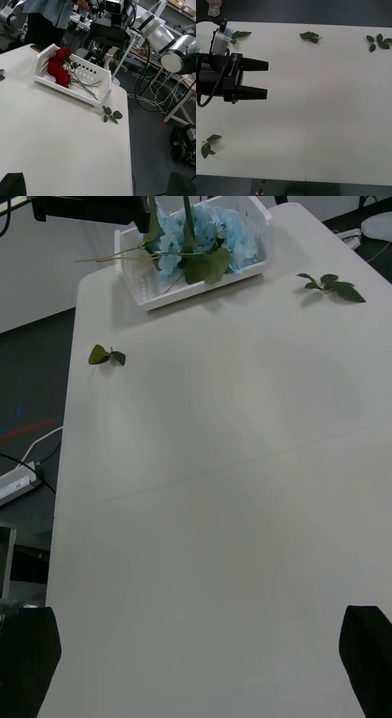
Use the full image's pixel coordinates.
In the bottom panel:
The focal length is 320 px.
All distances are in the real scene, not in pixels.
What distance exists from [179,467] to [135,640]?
254mm

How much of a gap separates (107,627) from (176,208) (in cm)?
254.2

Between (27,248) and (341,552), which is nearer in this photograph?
(341,552)

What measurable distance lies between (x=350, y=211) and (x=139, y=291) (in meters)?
2.458

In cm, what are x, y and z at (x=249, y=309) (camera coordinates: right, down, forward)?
(13.0, -33.8, 72.3)

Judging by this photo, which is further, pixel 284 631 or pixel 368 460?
pixel 368 460

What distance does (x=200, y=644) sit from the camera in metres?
0.378

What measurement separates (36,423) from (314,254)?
1.680 meters

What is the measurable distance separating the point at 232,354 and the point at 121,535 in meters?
0.416

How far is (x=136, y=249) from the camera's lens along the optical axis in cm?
90.2

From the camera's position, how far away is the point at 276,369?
0.597 metres

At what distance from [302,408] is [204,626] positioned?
363 millimetres

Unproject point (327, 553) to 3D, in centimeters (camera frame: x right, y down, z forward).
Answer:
(16.9, 12.0, 39.9)

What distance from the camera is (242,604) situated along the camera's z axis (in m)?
0.390

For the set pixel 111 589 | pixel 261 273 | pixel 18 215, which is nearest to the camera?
pixel 111 589

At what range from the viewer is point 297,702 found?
327 millimetres

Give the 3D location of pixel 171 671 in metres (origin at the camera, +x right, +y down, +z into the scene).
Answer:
(-0.024, 0.249, 0.371)

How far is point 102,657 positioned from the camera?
397mm

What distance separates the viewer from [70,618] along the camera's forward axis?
17.12 inches

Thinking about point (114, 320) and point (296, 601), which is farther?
point (114, 320)

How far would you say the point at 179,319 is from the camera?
30.37 inches

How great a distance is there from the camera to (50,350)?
2.312 meters

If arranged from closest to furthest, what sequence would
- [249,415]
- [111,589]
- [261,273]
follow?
[111,589], [249,415], [261,273]
